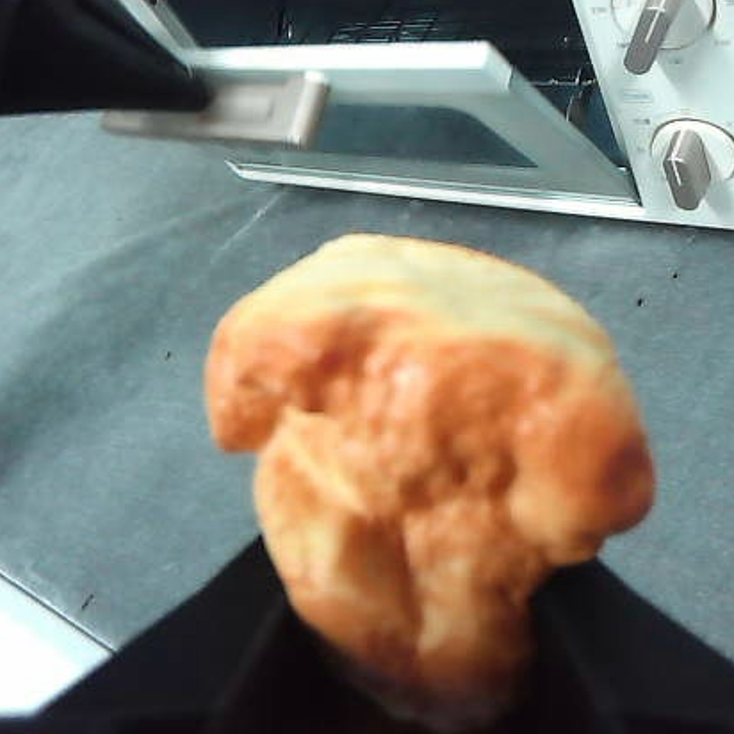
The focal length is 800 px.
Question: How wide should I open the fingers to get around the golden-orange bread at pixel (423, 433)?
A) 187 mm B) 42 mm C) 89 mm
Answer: B)

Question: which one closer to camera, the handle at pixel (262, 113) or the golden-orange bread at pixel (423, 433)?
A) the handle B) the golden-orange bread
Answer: B)

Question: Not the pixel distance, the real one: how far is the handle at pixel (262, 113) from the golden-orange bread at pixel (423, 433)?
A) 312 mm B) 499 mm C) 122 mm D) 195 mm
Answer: A)

